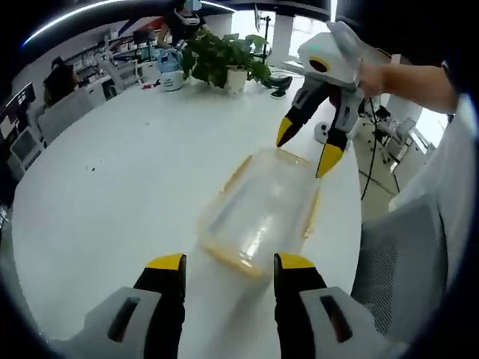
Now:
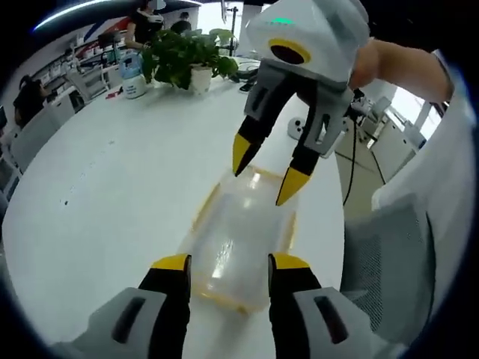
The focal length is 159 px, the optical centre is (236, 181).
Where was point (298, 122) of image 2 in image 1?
[324, 126]
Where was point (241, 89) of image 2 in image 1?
[273, 94]
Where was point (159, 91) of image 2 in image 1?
[195, 87]
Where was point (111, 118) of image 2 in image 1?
[148, 105]
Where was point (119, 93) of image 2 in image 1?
[155, 85]
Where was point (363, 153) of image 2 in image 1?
[384, 174]
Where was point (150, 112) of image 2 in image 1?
[186, 103]
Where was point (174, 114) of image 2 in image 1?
[210, 107]
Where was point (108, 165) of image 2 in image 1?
[144, 141]
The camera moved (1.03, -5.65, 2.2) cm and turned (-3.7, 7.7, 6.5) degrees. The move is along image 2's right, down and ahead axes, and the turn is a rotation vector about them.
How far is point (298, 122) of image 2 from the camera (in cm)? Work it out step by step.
In image 1: (324, 126)
Lens distortion: too large to triangulate
Estimated depth ≈ 39.1 cm
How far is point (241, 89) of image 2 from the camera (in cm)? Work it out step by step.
In image 1: (273, 94)
Lens distortion: too large to triangulate
Estimated depth ≈ 57.7 cm
